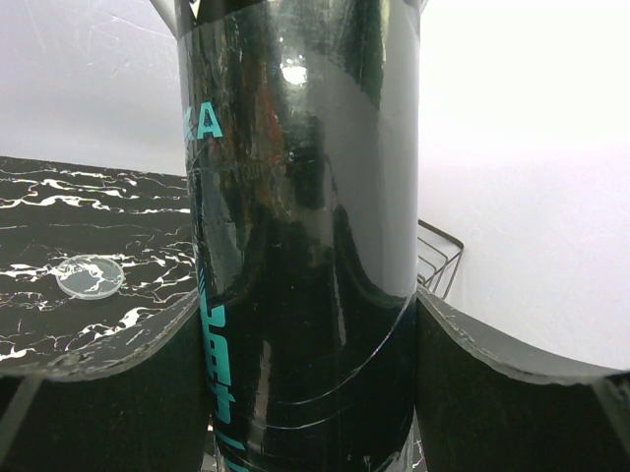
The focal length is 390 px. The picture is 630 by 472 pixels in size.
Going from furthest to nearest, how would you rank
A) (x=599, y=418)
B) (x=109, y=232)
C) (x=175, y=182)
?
(x=175, y=182)
(x=109, y=232)
(x=599, y=418)

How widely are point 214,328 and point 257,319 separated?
1.7cm

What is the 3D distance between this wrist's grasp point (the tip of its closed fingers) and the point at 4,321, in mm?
354

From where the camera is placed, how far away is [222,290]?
9.9 centimetres

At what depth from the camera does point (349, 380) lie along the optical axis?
3.88 inches

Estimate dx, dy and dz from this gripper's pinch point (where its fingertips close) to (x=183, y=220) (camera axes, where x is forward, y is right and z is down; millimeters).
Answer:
(437, -204, -49)

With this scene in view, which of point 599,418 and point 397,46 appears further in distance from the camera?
point 397,46

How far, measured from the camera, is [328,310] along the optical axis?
94mm

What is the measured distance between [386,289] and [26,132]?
667 millimetres

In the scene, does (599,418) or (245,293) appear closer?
(599,418)

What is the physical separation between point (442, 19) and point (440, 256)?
0.434m

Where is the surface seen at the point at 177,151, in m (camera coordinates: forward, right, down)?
(0.699, -0.257, -0.161)

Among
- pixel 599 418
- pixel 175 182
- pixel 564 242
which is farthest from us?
pixel 175 182

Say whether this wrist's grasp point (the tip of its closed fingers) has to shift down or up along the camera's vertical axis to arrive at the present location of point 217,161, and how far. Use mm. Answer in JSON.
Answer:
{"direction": "up", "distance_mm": 38}

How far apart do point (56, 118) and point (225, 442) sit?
0.639 metres

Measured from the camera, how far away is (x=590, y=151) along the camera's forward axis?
527mm

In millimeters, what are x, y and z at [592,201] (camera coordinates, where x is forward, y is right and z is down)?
(526, 377, -54)

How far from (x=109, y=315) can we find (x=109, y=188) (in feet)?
0.825

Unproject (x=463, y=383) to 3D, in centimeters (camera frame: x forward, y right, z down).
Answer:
(9.0, 3.4, 3.4)

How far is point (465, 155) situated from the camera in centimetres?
67.2

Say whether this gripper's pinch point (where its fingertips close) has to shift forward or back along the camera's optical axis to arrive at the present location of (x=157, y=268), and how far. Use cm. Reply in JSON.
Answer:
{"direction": "forward", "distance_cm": 33.3}

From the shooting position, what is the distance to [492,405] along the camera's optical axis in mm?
76

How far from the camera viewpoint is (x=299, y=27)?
83 mm

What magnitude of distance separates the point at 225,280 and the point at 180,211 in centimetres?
54.2

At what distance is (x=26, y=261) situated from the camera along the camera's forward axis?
16.16 inches

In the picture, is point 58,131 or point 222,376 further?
point 58,131

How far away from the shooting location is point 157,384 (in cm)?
8.7
